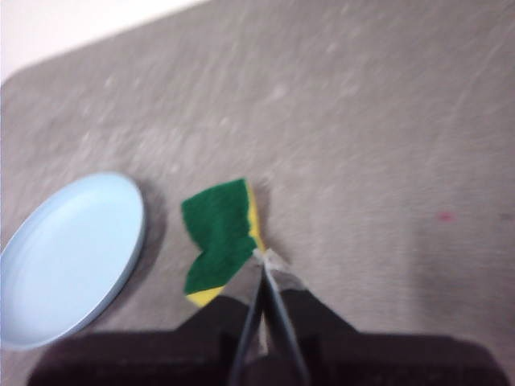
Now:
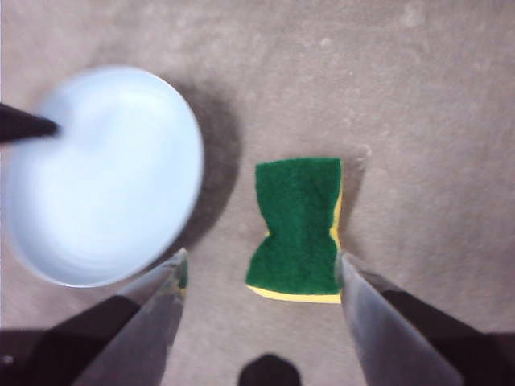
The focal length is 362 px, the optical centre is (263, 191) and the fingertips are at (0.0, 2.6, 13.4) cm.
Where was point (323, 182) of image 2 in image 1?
[234, 198]
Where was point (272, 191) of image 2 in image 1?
[196, 216]
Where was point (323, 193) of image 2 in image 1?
[237, 205]
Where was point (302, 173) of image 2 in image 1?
[216, 194]
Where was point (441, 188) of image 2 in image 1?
[326, 182]
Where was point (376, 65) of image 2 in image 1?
[263, 124]
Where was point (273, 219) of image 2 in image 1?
[203, 238]
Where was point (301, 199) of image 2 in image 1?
[219, 213]
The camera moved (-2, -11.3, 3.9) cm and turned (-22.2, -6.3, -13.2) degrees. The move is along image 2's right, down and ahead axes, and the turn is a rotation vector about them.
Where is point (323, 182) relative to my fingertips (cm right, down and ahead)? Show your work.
In image 1: (234, 198)
Lens distortion: small
Without the rotation = (234, 198) rotated by (22.2, 6.3, 13.2) degrees = (290, 50)
Parallax in y = 50 - 182 = -132 px
Pixels from centre = 50 - 191 = -141 px
Depth = (focal length × move down - pixels from centre × move ahead) / parallax = (362 × (-11.3) - (-141) × 3.9) / (-132) = (-4090.6 - (-549.9)) / (-132) = -3540.7 / (-132) = 26.8 cm
Right of the camera = (x - centre x) × depth / focal length = (323 - 263) × 26.8 / 362 = 4.4 cm
Down from the camera = (y - centre y) × depth / focal length = (182 - 191) × 26.8 / 362 = -0.7 cm
Offset = (right, down, depth) - fingertips = (4.4, -0.7, 26.8) - (0.0, 2.6, 13.4) = (4.4, -3.3, 13.4) cm
If I closed now, would that point be between the fingertips? no
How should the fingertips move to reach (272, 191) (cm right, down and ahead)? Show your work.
In image 1: (196, 216)
Lens distortion: small
Without the rotation = (196, 216) rotated by (22.2, 6.3, 13.2) degrees = (247, 61)
Parallax in y = 61 - 191 = -130 px
Pixels from centre = 61 - 191 = -130 px
Depth = (focal length × move down - pixels from centre × move ahead) / parallax = (362 × (-11.3) - (-130) × 3.9) / (-130) = (-4090.6 - (-507)) / (-130) = -3583.6 / (-130) = 27.6 cm
Right of the camera = (x - centre x) × depth / focal length = (272 - 263) × 27.6 / 362 = 0.7 cm
Down from the camera = (y - centre y) × depth / focal length = (191 - 191) × 27.6 / 362 = 0.0 cm
Offset = (right, down, depth) - fingertips = (0.7, 0.0, 27.6) - (0.0, 2.6, 13.4) = (0.7, -2.6, 14.2) cm
If I closed now, would that point be between the fingertips? no
